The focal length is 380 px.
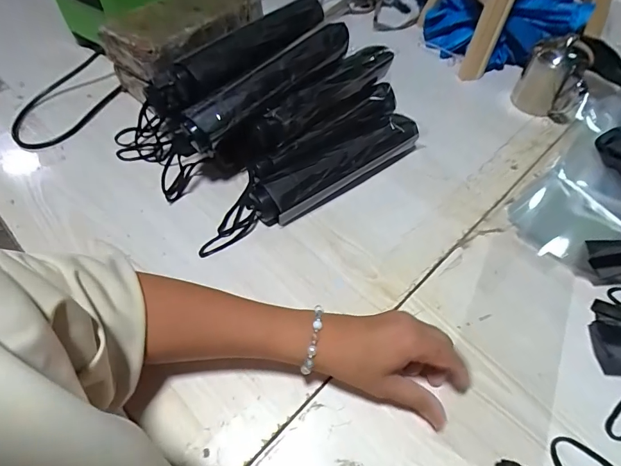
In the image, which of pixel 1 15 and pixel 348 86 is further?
pixel 1 15

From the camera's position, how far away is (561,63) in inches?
21.70

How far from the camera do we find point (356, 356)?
309 millimetres

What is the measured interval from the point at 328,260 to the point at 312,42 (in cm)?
27.6

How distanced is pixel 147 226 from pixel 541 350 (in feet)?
1.470

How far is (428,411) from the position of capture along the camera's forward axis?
0.323 meters

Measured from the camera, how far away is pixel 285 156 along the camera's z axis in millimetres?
467

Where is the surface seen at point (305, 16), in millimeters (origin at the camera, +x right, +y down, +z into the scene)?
(-8, -302, 534)

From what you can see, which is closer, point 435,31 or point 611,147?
point 611,147

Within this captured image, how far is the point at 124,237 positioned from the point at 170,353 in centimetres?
19.4

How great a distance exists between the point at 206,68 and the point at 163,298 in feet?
0.917

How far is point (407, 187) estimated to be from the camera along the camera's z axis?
1.648 ft

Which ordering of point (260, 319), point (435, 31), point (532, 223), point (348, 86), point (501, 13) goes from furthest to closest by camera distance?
1. point (435, 31)
2. point (501, 13)
3. point (348, 86)
4. point (532, 223)
5. point (260, 319)

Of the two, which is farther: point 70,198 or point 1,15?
point 1,15

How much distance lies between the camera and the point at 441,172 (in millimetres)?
517

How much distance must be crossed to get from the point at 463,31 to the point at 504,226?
1.317 ft

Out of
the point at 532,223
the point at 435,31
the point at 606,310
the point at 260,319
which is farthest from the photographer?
the point at 435,31

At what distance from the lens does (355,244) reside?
44.0 cm

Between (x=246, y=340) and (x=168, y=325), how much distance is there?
64mm

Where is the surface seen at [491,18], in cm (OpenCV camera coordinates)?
(28.0, -33.0, 59.0)

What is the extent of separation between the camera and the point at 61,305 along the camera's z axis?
0.712 ft

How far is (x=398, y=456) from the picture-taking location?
32.4cm

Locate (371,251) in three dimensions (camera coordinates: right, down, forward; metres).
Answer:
(0.070, 0.021, 0.436)
